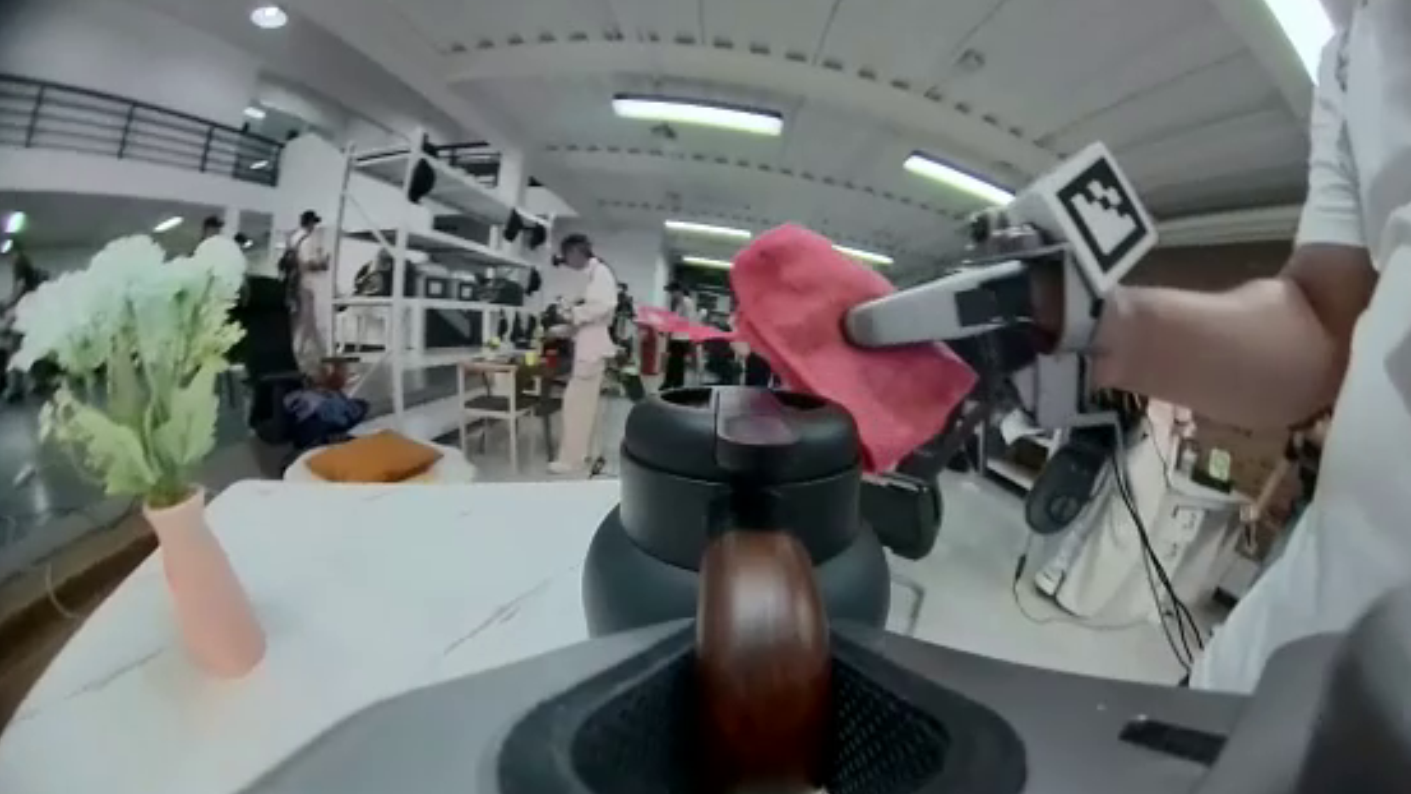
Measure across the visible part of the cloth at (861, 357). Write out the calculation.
Real size: about 15.4 cm
Endpoints: (750, 242), (935, 433)
Size in the image = sqrt((935 - 750)^2 + (433 - 242)^2) = 266 px
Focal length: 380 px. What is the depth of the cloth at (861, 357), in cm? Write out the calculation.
Depth = focal length * real size / size in the image = 380 * 15.4 / 266 = 22.0 cm
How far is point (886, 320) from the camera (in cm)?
20.2
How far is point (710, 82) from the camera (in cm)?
227.2
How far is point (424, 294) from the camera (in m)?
2.00
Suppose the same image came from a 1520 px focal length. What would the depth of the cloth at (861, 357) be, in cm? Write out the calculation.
Depth = focal length * real size / size in the image = 1520 * 15.4 / 266 = 88.0 cm
